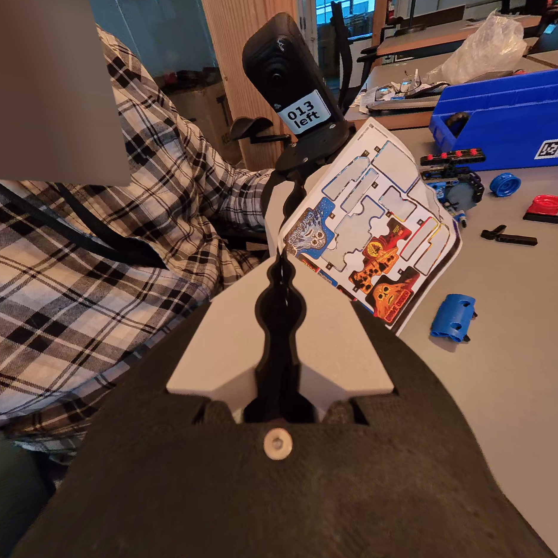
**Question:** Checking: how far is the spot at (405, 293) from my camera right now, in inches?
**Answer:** It's 6.1 inches away.

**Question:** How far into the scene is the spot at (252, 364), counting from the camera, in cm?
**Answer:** Around 7.0 centimeters.

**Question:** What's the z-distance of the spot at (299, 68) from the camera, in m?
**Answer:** About 0.177 meters.

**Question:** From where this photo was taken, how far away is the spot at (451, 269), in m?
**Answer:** The depth is 0.293 meters.

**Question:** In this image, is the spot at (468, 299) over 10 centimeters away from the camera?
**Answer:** Yes

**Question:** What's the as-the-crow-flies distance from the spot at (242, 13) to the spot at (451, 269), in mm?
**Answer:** My estimate is 700 millimeters.

